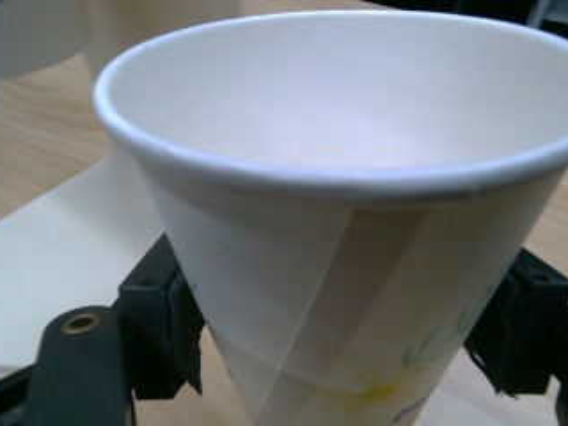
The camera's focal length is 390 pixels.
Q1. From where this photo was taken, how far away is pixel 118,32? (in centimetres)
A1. 15.3 centimetres

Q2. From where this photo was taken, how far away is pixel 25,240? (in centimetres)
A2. 18.2 centimetres

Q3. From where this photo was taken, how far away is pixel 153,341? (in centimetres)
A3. 7.0 centimetres

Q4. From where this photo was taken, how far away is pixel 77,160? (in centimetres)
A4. 24.2 centimetres

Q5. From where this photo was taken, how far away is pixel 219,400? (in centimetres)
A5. 14.0 centimetres

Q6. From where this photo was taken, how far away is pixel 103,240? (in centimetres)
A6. 18.1 centimetres

